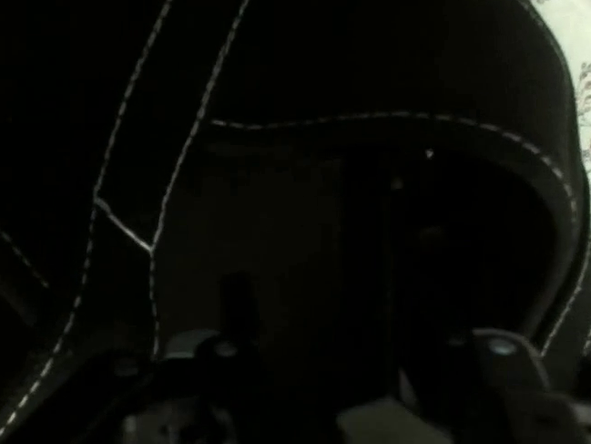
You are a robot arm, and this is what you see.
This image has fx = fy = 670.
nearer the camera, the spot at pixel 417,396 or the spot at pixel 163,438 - the spot at pixel 163,438
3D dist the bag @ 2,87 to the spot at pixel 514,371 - 12.3 centimeters
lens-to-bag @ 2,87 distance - 14.9 centimeters
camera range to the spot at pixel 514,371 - 12.3 centimeters
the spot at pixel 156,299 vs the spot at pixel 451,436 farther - the spot at pixel 156,299
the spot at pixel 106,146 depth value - 17.8 centimeters
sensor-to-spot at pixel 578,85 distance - 41.2 centimeters
